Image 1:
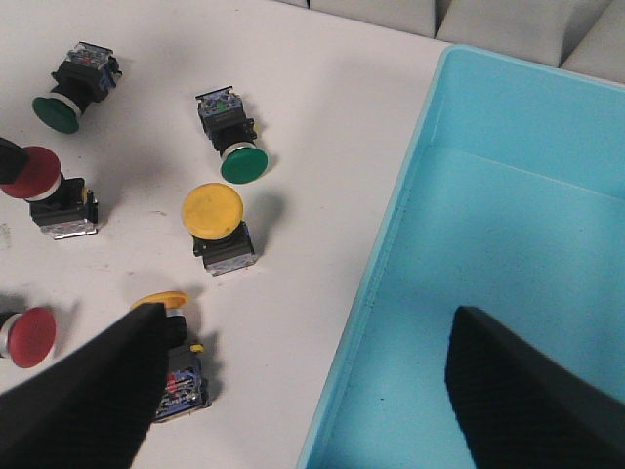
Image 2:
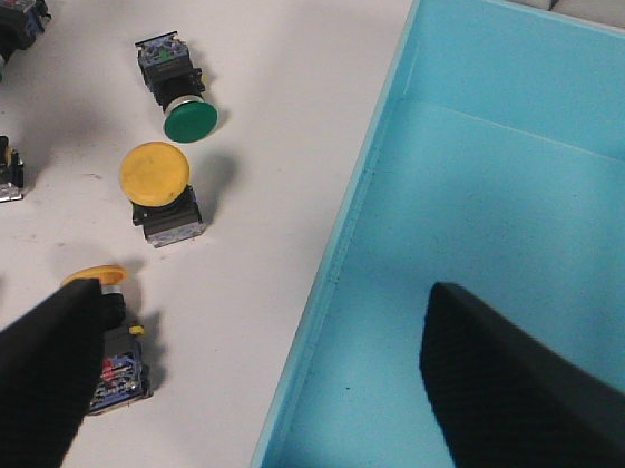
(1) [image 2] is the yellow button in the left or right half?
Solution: left
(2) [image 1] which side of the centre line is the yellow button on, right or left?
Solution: left
